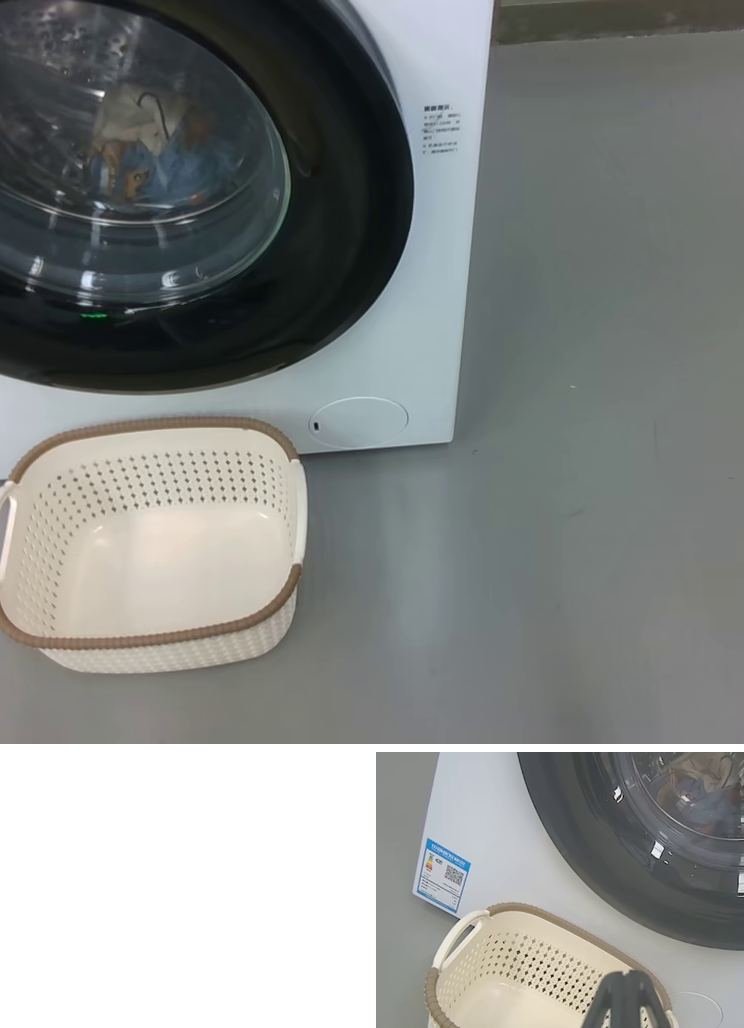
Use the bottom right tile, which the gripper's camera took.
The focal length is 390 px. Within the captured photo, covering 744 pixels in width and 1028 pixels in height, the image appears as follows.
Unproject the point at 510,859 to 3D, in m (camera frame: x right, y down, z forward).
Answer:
(-0.063, -0.041, 0.547)

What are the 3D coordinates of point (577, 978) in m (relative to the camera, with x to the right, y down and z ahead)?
(0.028, 0.135, 0.587)

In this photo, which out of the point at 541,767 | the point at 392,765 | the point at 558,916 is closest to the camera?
the point at 541,767

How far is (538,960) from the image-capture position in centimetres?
58.9

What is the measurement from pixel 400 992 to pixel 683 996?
1.298 feet

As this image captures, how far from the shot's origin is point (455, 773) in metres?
0.51

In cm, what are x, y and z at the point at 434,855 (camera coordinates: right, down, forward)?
(-17.3, -4.8, 59.0)

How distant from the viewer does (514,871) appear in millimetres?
556

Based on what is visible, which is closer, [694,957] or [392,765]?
[694,957]

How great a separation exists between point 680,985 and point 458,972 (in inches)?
12.28

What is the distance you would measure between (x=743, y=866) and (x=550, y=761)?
25.4 centimetres

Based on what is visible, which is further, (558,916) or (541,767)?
(558,916)

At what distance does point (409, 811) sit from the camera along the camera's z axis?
0.80m

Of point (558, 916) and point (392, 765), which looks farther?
point (392, 765)

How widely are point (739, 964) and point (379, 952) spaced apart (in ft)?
1.61

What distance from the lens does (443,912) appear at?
0.66 m

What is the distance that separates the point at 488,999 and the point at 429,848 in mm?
229

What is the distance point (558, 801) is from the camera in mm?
444

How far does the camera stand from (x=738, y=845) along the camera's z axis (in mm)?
455

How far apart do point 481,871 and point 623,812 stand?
0.23m

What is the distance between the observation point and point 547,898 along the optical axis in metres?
0.56

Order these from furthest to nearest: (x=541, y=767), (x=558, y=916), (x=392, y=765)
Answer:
(x=392, y=765) > (x=558, y=916) > (x=541, y=767)

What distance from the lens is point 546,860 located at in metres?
0.53
